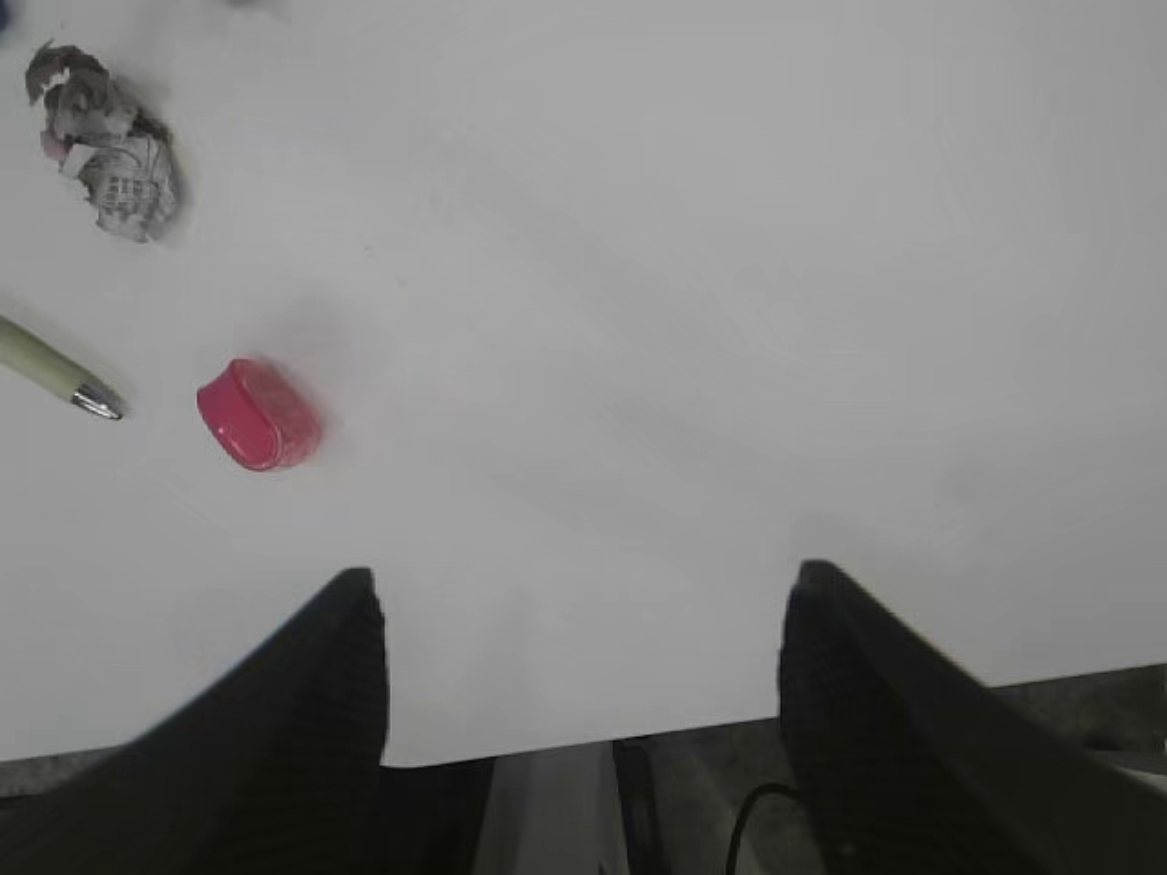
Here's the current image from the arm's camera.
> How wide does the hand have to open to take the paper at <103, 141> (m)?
approx. 0.035 m
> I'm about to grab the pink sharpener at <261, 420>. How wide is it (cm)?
approx. 3.8 cm
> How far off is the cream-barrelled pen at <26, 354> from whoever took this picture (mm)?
approx. 319 mm
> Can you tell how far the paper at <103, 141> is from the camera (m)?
approx. 0.304 m
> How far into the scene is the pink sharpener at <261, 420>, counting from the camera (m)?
approx. 0.292 m
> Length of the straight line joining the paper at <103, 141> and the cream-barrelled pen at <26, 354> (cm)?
approx. 8.0 cm
